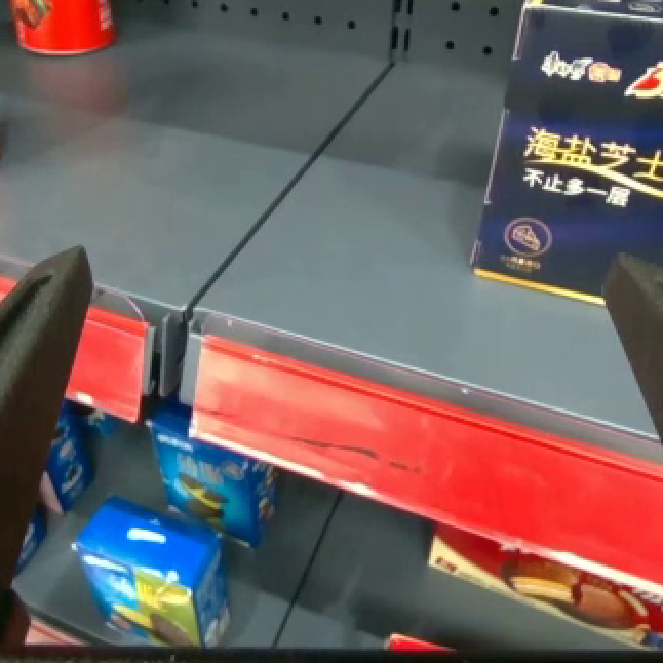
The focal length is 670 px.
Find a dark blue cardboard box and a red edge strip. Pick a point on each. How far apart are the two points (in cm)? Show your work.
Dark blue cardboard box: pixel (150, 557), depth ≈ 51.3 cm
Red edge strip: pixel (520, 485), depth ≈ 22.1 cm
Offset across the image ≈ 23.5 cm
Depth offset = 51.3 - 22.1 = 29.2 cm
Distance = √(offset across the image² + depth offset²) = √(23.5² + 29.2²) = 37.5 cm
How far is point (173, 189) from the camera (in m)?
0.33
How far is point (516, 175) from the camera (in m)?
0.24
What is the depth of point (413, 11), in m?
0.46
